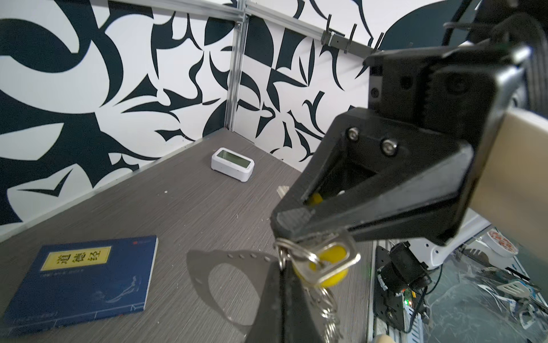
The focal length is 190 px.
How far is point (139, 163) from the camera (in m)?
0.597
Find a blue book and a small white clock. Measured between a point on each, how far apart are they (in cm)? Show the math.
Blue book: pixel (86, 281), depth ≈ 34.4 cm
Small white clock: pixel (229, 162), depth ≈ 64.0 cm
Gap across the image ≈ 26.9 cm
Depth gap = 64.0 - 34.4 = 29.6 cm
Straight-line distance = sqrt(gap across the image^2 + depth gap^2) = sqrt(26.9^2 + 29.6^2) = 40.0 cm
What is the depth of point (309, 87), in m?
0.709
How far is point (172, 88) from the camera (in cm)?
59.3
